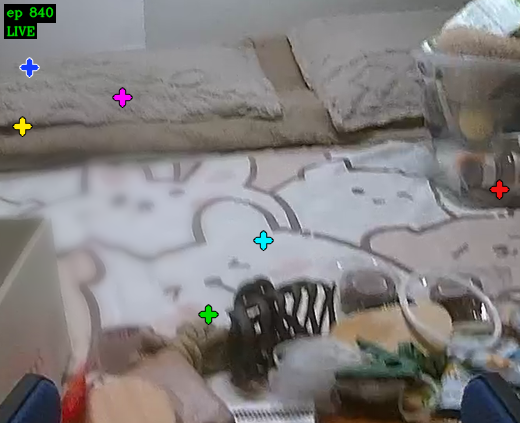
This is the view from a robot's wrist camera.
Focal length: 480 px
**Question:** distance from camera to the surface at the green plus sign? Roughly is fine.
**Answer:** about 400 millimeters

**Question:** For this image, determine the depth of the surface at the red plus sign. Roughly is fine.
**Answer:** about 605 millimeters

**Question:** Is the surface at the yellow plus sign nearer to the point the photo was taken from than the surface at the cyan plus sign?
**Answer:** no

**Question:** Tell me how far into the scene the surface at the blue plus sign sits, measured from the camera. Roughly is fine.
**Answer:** about 898 millimeters

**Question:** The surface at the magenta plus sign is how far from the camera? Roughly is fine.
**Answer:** about 897 millimeters

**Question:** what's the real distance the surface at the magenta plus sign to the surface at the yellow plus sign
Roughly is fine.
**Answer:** about 204 millimeters

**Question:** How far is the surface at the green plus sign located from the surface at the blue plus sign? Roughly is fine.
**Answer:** about 772 millimeters

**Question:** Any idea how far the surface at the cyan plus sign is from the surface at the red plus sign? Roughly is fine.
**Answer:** about 342 millimeters

